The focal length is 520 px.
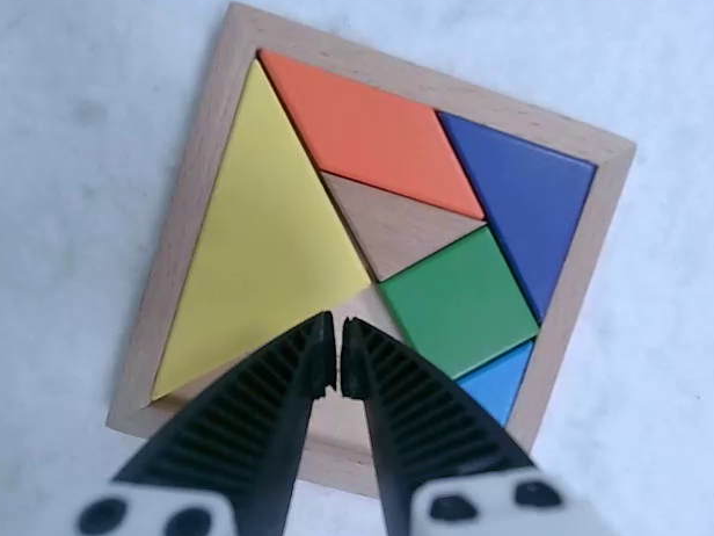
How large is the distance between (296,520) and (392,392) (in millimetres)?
85

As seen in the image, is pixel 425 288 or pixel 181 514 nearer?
pixel 181 514

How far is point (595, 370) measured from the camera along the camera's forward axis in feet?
0.528

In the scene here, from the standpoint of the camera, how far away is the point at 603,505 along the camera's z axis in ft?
0.534

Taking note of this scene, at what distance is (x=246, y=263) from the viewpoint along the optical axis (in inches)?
6.03

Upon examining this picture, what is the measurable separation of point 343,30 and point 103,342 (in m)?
0.116

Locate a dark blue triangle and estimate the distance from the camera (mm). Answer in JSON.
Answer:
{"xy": [529, 201], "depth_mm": 153}

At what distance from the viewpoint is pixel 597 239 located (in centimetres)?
15.5

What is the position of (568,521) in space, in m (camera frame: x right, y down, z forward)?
(0.029, 0.034, 0.070)

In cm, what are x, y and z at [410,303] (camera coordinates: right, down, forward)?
(1.6, 1.0, 15.2)

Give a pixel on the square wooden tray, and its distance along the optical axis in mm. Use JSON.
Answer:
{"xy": [430, 89], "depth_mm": 152}

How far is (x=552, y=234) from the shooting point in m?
0.154

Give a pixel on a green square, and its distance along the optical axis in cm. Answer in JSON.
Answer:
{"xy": [459, 301], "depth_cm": 15.2}

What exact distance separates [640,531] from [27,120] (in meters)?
0.227

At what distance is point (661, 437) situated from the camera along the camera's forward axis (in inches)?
6.41

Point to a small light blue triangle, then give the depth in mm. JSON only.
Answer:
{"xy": [500, 388], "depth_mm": 155}

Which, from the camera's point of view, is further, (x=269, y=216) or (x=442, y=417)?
(x=269, y=216)

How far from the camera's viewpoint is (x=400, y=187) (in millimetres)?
152

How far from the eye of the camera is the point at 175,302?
154 millimetres

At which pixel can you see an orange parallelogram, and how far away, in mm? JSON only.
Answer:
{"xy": [372, 131], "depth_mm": 151}

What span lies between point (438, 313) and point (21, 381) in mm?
125

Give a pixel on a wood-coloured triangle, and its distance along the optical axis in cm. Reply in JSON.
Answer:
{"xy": [396, 225], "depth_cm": 15.2}

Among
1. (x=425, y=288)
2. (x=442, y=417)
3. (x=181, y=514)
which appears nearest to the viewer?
(x=181, y=514)
